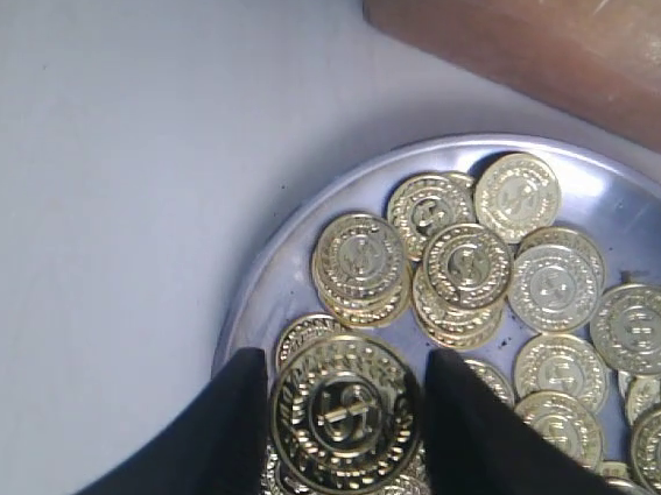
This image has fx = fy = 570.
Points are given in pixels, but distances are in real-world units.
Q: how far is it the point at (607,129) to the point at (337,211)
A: 11.5 centimetres
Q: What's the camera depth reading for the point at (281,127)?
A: 24.0 centimetres
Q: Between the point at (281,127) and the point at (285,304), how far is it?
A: 7.5 centimetres
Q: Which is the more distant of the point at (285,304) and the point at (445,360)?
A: the point at (285,304)
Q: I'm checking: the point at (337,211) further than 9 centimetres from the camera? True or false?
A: true
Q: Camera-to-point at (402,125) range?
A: 23.8 centimetres
